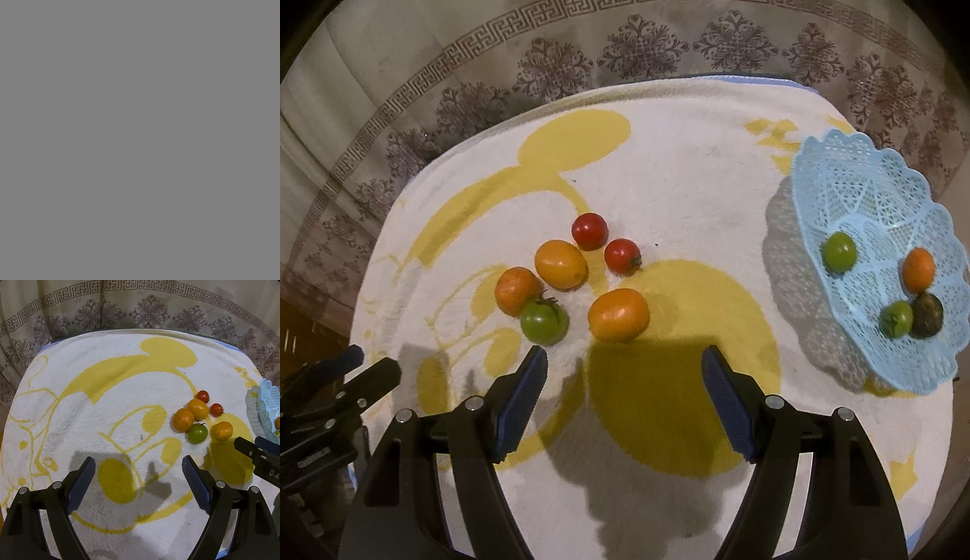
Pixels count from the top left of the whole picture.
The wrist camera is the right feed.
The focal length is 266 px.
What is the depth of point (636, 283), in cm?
19.9
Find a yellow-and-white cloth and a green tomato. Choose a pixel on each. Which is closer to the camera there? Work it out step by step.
Yellow-and-white cloth: pixel (690, 164), depth ≈ 22.8 cm
Green tomato: pixel (544, 322), depth ≈ 17.8 cm
Depths: 17.8 < 22.8
Answer: green tomato
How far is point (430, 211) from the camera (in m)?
0.300
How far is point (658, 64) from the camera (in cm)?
32.0
